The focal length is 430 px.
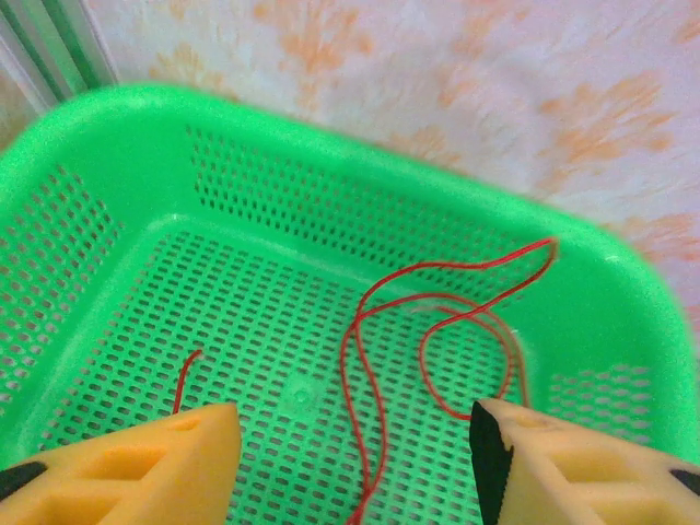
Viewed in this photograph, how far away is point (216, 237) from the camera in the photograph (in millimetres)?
318

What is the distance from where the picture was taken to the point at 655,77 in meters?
0.171

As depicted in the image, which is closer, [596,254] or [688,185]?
[688,185]

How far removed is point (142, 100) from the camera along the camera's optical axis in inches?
9.75

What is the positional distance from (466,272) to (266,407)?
0.520 ft

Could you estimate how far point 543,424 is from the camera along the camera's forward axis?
76 millimetres

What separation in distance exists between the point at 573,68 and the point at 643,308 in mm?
141

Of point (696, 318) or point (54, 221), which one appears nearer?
point (54, 221)

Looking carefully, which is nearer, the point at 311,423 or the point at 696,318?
the point at 311,423

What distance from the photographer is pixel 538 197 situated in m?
0.247

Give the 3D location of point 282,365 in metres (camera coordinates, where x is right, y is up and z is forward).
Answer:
(-0.041, -0.068, 0.286)

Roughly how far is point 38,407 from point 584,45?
340 millimetres

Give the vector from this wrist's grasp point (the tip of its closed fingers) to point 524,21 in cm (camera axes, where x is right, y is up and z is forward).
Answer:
(7.0, 13.1, 7.6)

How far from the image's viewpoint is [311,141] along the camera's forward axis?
0.817 feet

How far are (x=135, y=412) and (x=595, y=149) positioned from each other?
295 mm

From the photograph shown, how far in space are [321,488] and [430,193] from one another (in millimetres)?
186

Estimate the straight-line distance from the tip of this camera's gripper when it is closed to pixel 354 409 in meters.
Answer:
0.193

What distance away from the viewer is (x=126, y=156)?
26.3cm

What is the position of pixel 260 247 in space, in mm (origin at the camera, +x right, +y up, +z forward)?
(-62, 12, 318)

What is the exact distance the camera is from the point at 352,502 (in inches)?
10.00

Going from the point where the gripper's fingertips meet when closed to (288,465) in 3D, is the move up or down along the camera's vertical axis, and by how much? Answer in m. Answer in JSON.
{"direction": "down", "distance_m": 0.087}

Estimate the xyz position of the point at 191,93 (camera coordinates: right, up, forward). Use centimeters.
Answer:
(-9.1, 10.1, 25.5)

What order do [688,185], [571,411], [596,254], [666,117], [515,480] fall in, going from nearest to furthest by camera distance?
[515,480] → [666,117] → [688,185] → [596,254] → [571,411]

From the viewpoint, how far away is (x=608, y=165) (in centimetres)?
21.4

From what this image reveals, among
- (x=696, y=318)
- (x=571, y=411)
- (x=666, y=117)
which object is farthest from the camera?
(x=696, y=318)

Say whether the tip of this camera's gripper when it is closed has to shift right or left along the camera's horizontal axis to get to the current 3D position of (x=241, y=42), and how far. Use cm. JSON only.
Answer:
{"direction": "left", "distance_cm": 5.5}

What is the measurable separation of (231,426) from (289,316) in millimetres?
206
